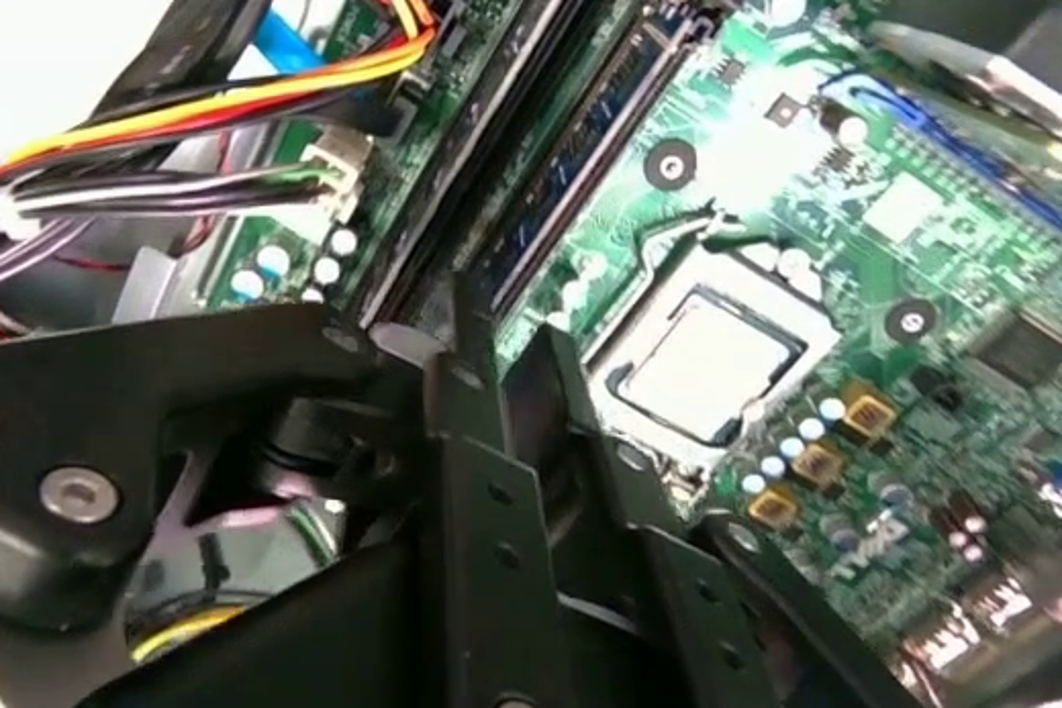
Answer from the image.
1. To correct an aim that landed on the CPU socket at <717, 341> when the square chip at <1018, 349> was the target, which way in the image should it move, right or left?
right
2. If you were aiming the camera, would you swing it left or right to put the CPU socket at <717, 341> dead centre?
right
